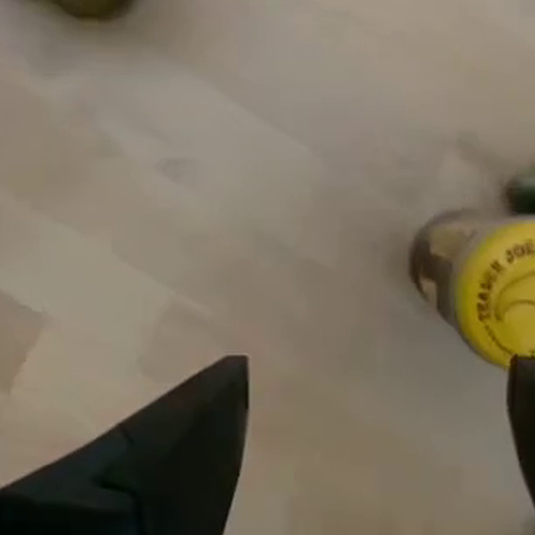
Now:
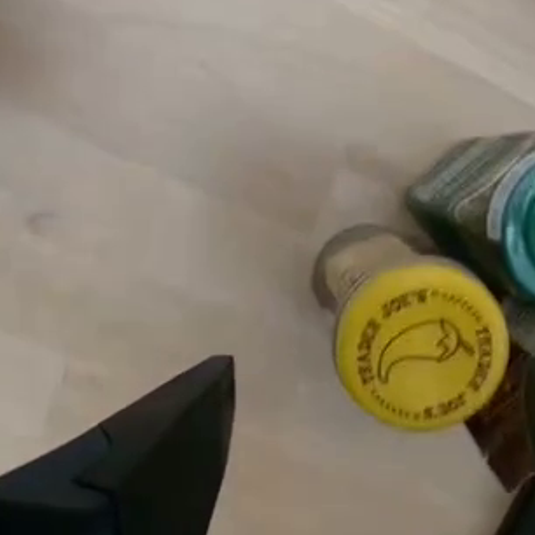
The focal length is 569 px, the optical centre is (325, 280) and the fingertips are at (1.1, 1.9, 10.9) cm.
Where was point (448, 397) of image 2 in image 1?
out of view
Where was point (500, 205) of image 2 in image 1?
out of view
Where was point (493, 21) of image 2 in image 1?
out of view
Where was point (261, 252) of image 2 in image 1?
[366, 221]
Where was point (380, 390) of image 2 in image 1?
[493, 328]
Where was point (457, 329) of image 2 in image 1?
out of view
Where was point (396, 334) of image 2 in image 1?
[516, 278]
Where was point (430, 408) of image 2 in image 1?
out of view
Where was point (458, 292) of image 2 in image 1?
out of view
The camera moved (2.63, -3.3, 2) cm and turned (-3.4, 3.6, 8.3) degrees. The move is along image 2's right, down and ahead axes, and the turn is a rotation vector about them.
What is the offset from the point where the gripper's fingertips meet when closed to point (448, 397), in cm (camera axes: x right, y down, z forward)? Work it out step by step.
In image 1: out of view, so can't triangulate
Estimated depth: about 15.9 cm
Right of the camera = (x - centre x) * depth / focal length = (448 - 325) * 15.9 / 569 = 3.4 cm
Down from the camera = (y - centre y) * depth / focal length = (397 - 280) * 15.9 / 569 = 3.3 cm
Offset = (right, down, depth) - fingertips = (3.4, 3.3, 15.9) - (1.1, 1.9, 10.9) = (2.3, 1.4, 5.0) cm
Would closing now pinch that exact spot? no
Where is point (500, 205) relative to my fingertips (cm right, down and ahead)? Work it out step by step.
In image 1: out of view, so can't triangulate
Estimated depth: about 16.0 cm
Right of the camera = (x - centre x) * depth / focal length = (500 - 325) * 16.0 / 569 = 4.9 cm
Down from the camera = (y - centre y) * depth / focal length = (205 - 280) * 16.0 / 569 = -2.1 cm
Offset = (right, down, depth) - fingertips = (4.9, -2.1, 16.0) - (1.1, 1.9, 10.9) = (3.8, -4.0, 5.1) cm
Would closing now pinch that exact spot? no
